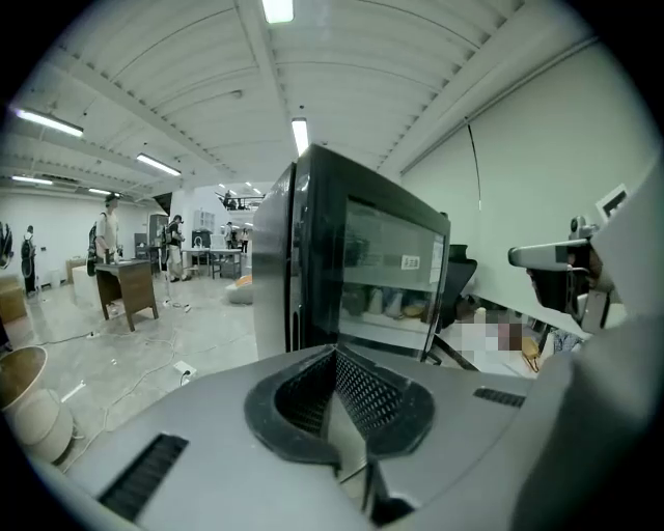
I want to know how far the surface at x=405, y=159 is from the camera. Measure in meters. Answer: roughly 2.169 m
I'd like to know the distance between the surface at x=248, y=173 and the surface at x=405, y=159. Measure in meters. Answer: roughly 3.589 m
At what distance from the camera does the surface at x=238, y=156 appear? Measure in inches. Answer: roughly 103.8 in
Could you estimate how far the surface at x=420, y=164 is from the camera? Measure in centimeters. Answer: roughly 205.4 cm
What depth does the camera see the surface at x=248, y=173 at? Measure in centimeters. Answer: roughly 335.1 cm
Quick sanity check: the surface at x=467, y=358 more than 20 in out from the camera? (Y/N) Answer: Y
